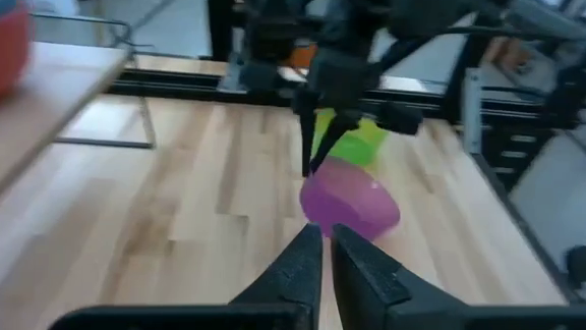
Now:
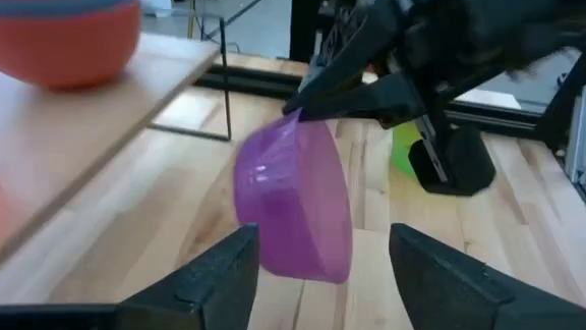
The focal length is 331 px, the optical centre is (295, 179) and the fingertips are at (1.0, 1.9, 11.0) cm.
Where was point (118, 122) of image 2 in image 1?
[19, 141]
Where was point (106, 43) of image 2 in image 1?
out of view
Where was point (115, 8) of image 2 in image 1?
[0, 20]
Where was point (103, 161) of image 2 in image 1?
[3, 185]
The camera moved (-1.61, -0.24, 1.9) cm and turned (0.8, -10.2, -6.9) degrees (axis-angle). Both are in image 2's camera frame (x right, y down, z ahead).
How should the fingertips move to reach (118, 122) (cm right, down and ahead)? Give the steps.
Same point in image 1: (19, 141)
Lens distortion: small
Corrected for the turn = (19, 141) rotated by (-0.8, 10.2, 6.9) degrees = (112, 124)
Disparity in x = 112 - 118 = -6 px, too small to triangulate
Depth ~ 27.2 cm
Right of the camera ~ -14.7 cm
Down from the camera ~ -4.7 cm
From the fingertips = (right, down, depth) - fingertips = (-14.7, -4.7, 27.2) - (1.0, 1.9, 11.0) = (-15.7, -6.6, 16.2) cm
Would closing now pinch that exact spot? no
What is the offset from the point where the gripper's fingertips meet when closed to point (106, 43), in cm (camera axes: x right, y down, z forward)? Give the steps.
Same point in image 1: out of view, so can't triangulate
Depth ~ 27.3 cm
Right of the camera ~ -15.8 cm
Down from the camera ~ -11.4 cm
From the fingertips = (right, down, depth) - fingertips = (-15.8, -11.4, 27.3) - (1.0, 1.9, 11.0) = (-16.8, -13.3, 16.3) cm
Would closing now pinch that exact spot? no
